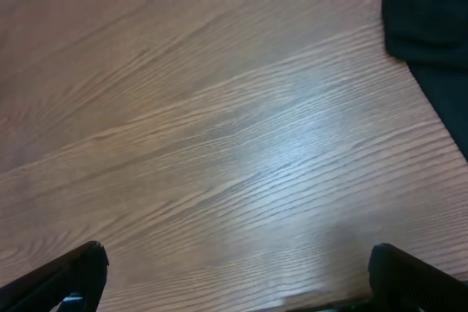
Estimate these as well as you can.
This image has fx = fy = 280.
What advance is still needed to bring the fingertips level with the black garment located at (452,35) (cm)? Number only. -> 30.5
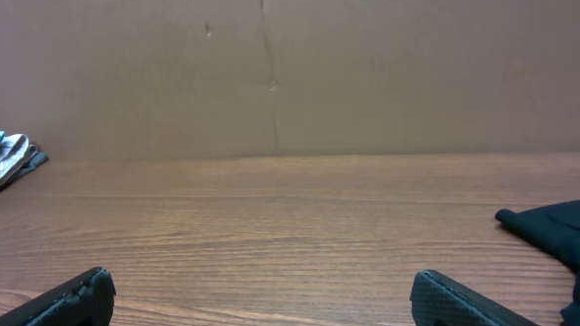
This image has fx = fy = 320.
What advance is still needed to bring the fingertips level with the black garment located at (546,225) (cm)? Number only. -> 22.8
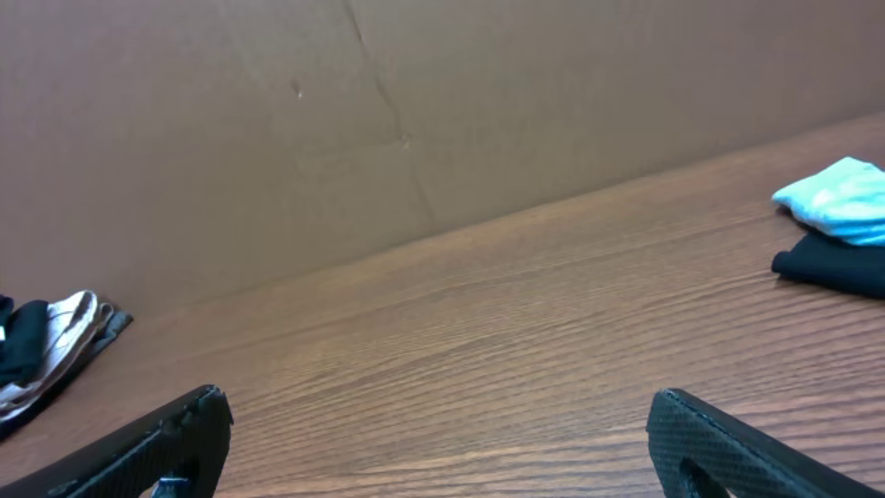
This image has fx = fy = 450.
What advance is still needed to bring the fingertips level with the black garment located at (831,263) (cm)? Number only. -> 22.1
